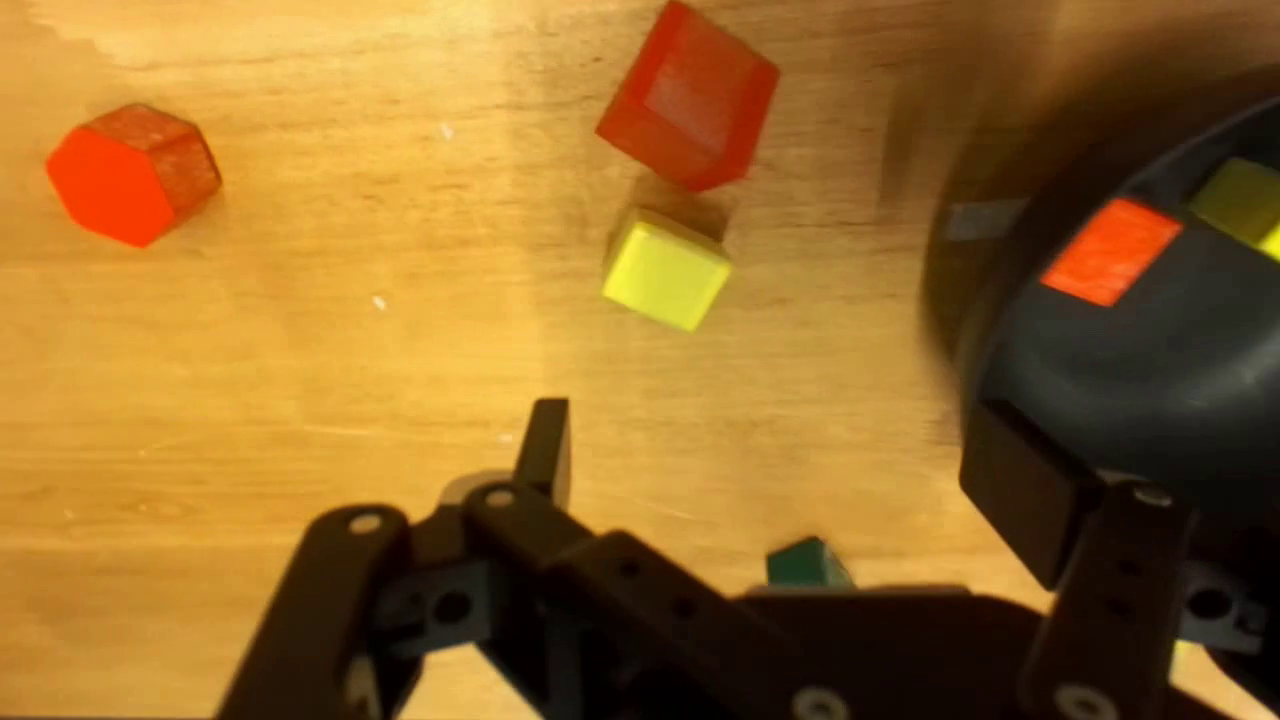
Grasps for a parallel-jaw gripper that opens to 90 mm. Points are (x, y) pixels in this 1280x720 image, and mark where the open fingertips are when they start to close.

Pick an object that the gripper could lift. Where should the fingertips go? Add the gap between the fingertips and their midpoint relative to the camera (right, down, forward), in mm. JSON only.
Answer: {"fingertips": [[83, 82], [215, 243]], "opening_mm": 59, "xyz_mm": [-162, -65, 243]}

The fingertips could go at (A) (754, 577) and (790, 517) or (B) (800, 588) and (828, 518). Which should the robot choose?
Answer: B

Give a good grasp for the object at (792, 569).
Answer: [[789, 591], [826, 514]]

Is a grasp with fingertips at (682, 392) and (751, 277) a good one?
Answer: No

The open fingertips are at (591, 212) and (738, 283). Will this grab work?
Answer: Yes

